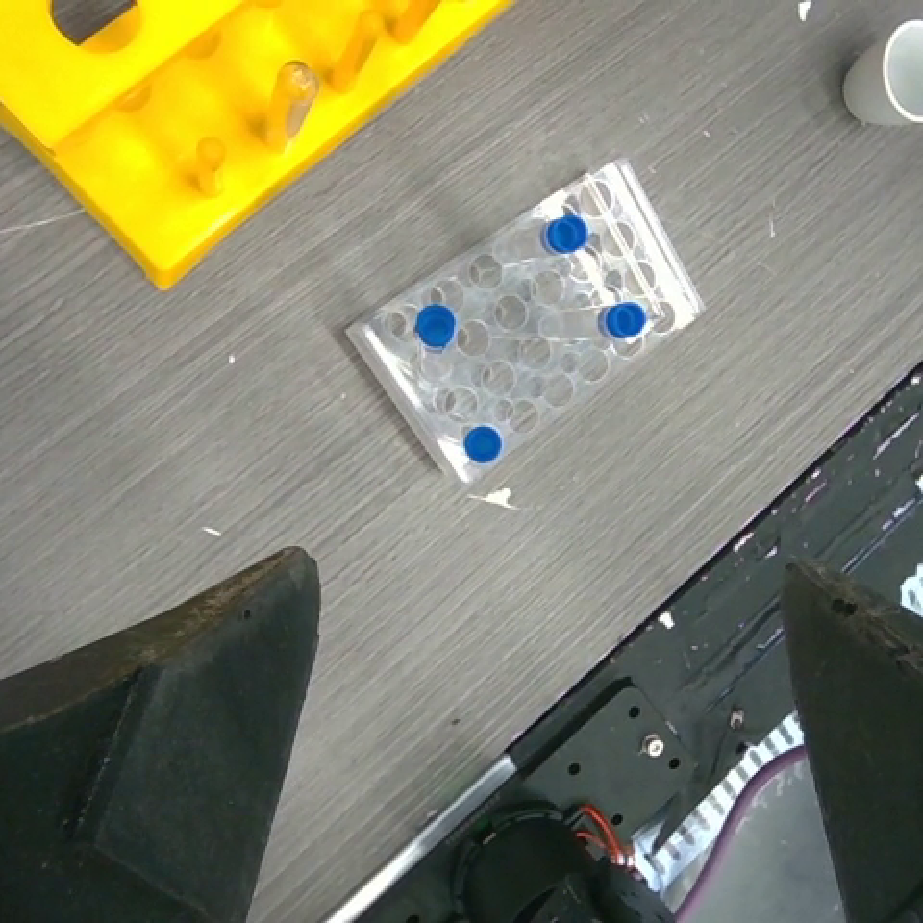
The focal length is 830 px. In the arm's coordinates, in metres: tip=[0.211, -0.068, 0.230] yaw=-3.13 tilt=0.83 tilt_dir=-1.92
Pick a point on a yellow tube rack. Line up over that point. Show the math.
Yellow tube rack: pixel (179, 114)
Spot straight below the gripper: (367, 453)
Gap right in the image ≈ -0.066 m
Gap up in the image ≈ 0.126 m
Image right, in the arm's axes = (cos(yaw), sin(yaw)) = (cos(-3.13), sin(-3.13)) = (-1.000, -0.012)
Image up, in the arm's axes = (-sin(yaw), cos(yaw)) = (0.012, -1.000)
Move = gap right × image right + gap up × image up = -0.066 × (-1.000, -0.012) + 0.126 × (0.012, -1.000) = (0.068, -0.125) m
Target = tip + move = (0.211, -0.068) + (0.068, -0.125) = (0.279, -0.193) m
Distance to move = √(0.068² + (-0.125)²) = 0.142 m
Lined up already (within 0.02 m)? 0.142 ≥ 0.02, so no
